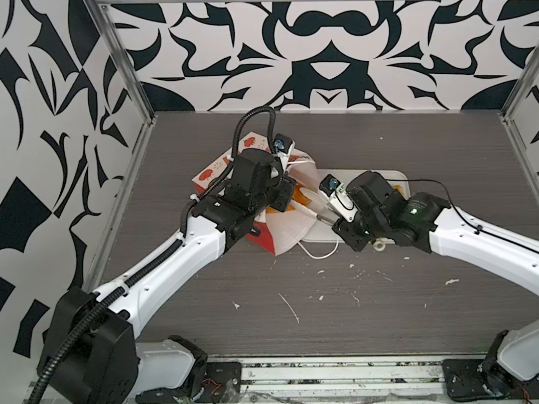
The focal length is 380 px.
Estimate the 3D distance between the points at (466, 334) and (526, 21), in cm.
81.2
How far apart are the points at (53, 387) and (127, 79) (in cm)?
89.3
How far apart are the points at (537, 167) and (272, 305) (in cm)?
87.6
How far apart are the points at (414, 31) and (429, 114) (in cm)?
30.7
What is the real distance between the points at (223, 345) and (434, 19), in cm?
95.5
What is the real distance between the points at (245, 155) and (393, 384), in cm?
54.6
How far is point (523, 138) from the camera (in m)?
1.217
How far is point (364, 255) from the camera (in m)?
0.925
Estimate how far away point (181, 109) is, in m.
1.274
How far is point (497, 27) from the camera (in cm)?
104.7
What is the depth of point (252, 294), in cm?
86.6
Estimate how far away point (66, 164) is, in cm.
87.8
